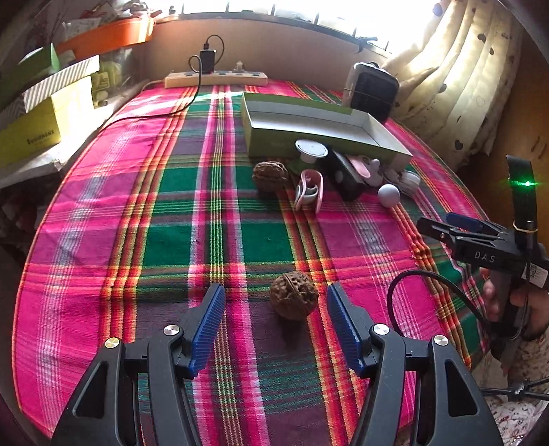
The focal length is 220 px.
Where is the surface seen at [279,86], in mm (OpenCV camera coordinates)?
(14, -359, 486)

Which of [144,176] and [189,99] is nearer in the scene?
[144,176]

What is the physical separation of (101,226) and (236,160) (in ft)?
0.50

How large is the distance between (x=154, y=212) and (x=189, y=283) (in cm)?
7.6

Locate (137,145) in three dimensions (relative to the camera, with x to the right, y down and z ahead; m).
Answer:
(-0.176, -0.102, 0.223)

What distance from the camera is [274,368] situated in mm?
105

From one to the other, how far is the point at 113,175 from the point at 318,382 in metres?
0.26

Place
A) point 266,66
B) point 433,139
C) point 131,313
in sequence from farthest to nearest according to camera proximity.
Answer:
point 433,139
point 266,66
point 131,313

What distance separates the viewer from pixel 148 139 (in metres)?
0.23

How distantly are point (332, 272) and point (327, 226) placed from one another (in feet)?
0.15

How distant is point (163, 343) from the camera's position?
0.203 ft

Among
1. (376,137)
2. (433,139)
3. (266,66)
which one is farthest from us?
(433,139)

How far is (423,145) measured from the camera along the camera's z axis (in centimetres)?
45.5

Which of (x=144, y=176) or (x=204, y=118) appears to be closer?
(x=144, y=176)

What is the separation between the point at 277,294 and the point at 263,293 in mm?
20

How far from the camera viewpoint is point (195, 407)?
0.265 ft

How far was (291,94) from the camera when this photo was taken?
451mm

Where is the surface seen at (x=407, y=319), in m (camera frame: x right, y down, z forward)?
(0.108, 0.076, 0.138)

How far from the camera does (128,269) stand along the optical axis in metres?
0.13

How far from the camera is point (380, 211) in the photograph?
0.22 meters

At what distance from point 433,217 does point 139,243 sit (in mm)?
338

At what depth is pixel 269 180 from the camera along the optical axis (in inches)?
7.31

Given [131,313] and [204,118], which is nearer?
[131,313]
